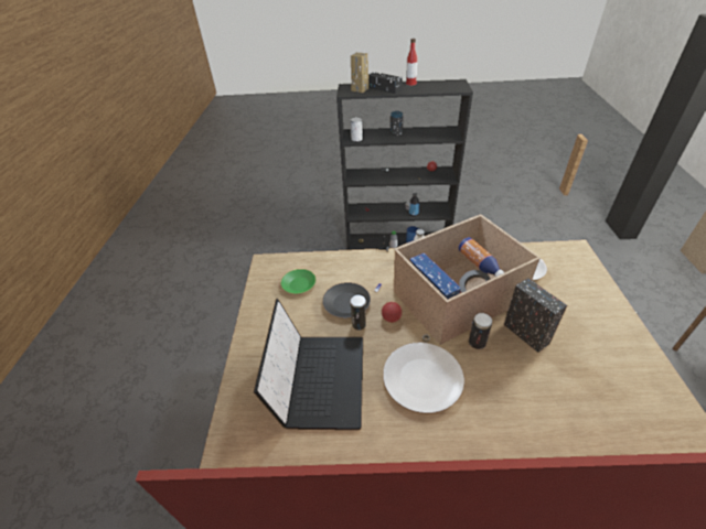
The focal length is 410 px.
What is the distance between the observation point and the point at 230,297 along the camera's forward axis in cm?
273.7

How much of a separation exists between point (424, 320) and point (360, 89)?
144.7cm

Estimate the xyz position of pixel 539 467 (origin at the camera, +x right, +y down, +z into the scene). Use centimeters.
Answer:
(38.1, 41.5, 83.4)

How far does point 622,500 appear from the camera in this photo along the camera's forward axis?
0.973 metres

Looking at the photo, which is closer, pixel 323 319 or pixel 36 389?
pixel 323 319

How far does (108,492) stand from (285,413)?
125.5 cm

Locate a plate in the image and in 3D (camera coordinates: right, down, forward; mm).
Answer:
(298, 281), at (-224, 70, 1678)

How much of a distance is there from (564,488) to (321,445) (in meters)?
0.622

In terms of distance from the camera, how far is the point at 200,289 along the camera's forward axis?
280.4 centimetres

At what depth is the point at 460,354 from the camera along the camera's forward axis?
1.387m

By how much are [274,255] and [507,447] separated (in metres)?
1.171

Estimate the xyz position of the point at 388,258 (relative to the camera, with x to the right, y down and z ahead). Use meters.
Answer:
(0.155, -0.026, 1.765)

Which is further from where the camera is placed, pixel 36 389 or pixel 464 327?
pixel 36 389

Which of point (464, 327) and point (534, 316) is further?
point (464, 327)

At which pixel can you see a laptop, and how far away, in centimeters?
(310, 377), 133.3 centimeters

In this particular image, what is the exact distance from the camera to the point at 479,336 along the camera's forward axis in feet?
4.419

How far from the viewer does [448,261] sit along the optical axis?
1.674 metres

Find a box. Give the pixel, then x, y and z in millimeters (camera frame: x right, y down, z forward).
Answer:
[534,314], at (585, 162, 1318)

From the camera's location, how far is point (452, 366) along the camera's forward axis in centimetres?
133.6

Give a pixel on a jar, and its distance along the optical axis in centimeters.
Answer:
[480,331], 132.8 centimeters

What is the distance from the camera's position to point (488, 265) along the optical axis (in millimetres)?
1427
